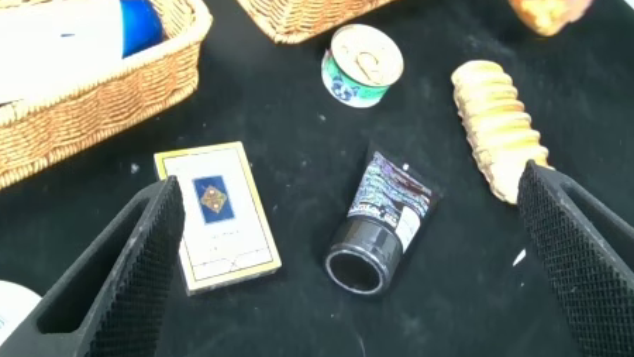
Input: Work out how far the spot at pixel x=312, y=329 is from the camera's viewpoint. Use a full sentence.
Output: The camera sees the spot at pixel x=312, y=329 at a depth of 298 millimeters.
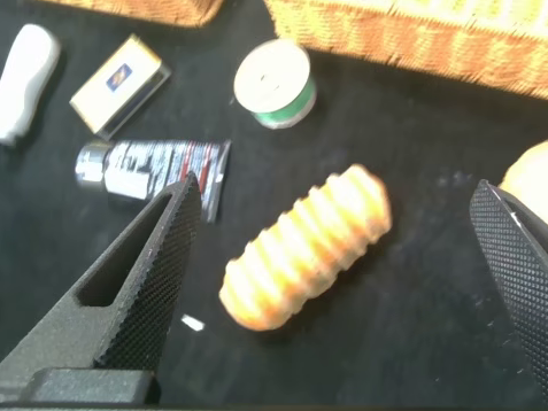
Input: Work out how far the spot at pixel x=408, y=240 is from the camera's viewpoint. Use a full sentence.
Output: The camera sees the spot at pixel x=408, y=240 at a depth of 275 millimeters.
